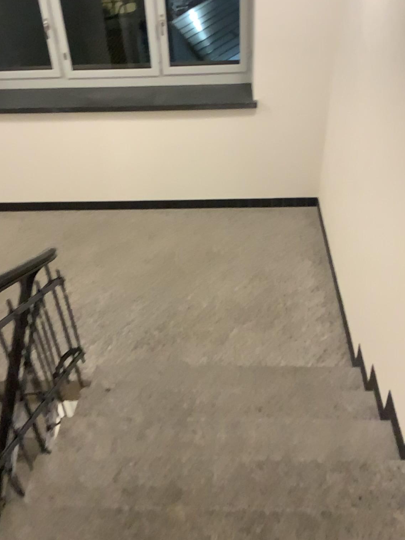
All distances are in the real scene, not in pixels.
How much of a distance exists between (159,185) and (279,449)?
9.58 ft

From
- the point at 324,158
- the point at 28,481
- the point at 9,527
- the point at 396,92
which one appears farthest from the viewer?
the point at 324,158

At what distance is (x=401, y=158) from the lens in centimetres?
243

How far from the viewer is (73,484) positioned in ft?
7.47

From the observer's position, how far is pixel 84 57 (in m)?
4.57

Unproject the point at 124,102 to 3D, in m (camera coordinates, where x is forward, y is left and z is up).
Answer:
(4.48, 0.63, 1.35)

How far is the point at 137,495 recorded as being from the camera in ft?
7.27

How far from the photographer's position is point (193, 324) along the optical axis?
150 inches

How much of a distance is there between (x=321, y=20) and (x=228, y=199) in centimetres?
164

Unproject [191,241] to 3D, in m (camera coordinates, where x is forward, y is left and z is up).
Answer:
(4.57, 0.09, 0.23)

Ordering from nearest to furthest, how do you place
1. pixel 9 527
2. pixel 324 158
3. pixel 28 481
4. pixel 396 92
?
pixel 9 527 < pixel 28 481 < pixel 396 92 < pixel 324 158

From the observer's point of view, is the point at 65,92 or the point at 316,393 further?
the point at 65,92

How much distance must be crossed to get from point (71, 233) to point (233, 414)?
8.28ft

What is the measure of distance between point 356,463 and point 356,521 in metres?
0.37

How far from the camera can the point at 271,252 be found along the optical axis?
443 cm

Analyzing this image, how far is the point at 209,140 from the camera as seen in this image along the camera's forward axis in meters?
4.60

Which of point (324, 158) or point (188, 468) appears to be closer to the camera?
point (188, 468)

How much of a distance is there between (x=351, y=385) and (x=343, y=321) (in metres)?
0.68

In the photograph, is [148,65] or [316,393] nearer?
[316,393]

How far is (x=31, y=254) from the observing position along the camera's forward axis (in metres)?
4.50

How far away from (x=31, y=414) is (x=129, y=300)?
1.52m

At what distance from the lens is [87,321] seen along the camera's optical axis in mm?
3893

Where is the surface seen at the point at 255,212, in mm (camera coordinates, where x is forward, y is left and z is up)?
(4817, -453, 496)
